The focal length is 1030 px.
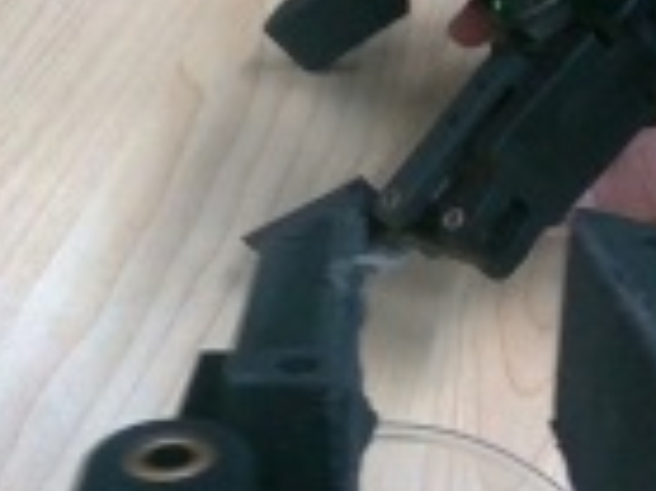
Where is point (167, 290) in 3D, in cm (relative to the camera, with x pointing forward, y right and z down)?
(27.7, -4.3, 1.2)

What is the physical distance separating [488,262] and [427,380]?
4.9 cm

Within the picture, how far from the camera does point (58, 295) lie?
27.3cm

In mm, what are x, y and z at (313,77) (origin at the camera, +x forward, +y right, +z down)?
(328, -4, -53)

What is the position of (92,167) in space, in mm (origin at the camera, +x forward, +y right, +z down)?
(301, -68, -22)

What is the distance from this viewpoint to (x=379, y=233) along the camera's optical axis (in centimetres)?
24.8

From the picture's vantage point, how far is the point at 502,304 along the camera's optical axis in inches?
10.99

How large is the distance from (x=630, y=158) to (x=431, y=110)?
8.6 centimetres

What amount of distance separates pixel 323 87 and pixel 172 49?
51 millimetres

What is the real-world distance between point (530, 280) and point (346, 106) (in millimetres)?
82

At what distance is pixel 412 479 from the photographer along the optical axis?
245 mm

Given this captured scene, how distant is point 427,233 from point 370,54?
0.118 metres

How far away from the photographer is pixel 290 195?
0.299 meters

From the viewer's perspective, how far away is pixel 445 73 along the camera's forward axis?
33.2cm

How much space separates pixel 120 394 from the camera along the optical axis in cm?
25.7

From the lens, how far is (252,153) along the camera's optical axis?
1.010 ft

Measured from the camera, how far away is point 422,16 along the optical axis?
347 mm
